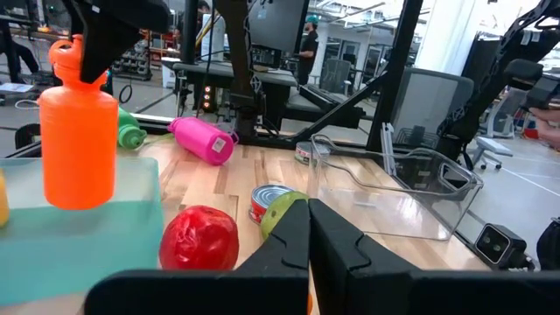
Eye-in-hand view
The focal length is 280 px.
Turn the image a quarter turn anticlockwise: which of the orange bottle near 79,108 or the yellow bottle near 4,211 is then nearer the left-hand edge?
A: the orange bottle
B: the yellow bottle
A
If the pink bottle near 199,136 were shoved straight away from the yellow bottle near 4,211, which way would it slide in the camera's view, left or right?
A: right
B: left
A
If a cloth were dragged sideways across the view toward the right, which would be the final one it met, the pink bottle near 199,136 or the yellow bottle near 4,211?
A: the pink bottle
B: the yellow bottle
A
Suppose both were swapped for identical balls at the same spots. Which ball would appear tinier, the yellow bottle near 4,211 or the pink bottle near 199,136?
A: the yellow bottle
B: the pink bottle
B
